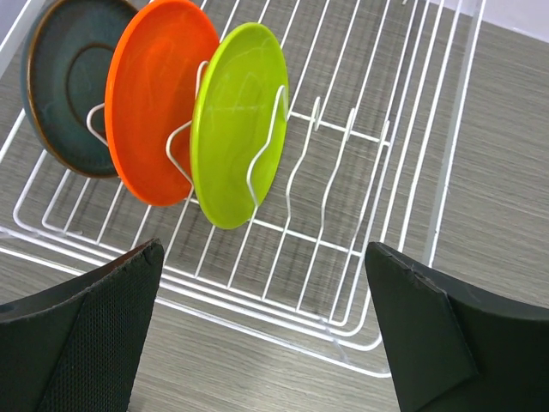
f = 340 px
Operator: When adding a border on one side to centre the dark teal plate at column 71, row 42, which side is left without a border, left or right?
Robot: right
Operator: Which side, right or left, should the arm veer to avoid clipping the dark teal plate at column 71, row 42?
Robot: right
